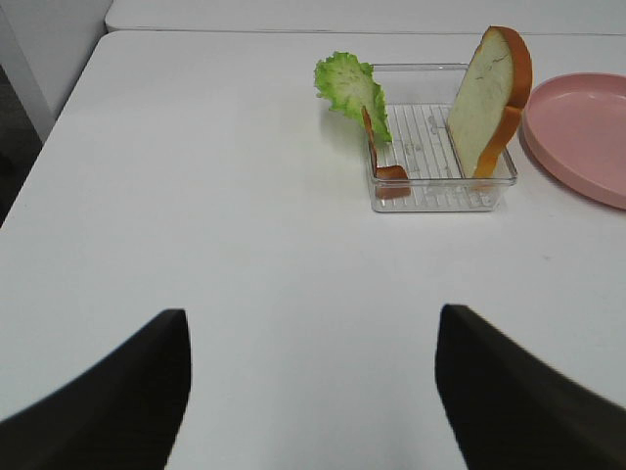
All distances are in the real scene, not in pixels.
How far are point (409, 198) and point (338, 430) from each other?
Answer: About 219mm
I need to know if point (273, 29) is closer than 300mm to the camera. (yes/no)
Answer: No
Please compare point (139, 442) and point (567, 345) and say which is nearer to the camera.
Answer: Point (139, 442)
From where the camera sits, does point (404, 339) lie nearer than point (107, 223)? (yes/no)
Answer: Yes
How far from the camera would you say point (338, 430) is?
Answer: About 339mm
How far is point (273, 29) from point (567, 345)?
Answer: About 540mm
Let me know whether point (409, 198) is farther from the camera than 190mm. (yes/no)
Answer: Yes
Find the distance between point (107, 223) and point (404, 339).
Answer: About 288mm
